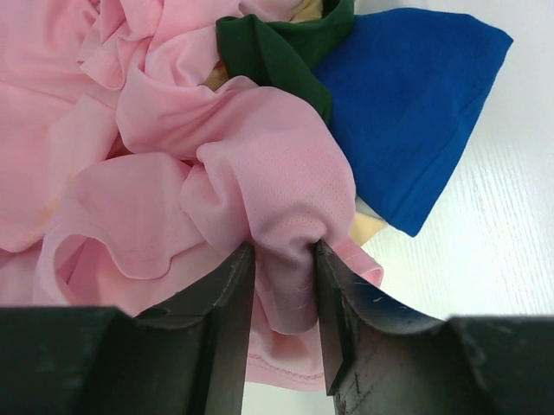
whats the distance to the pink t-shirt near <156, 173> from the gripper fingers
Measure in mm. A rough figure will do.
76 mm.
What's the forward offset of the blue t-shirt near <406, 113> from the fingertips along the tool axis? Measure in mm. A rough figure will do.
77 mm.
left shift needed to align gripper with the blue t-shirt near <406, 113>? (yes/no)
No.
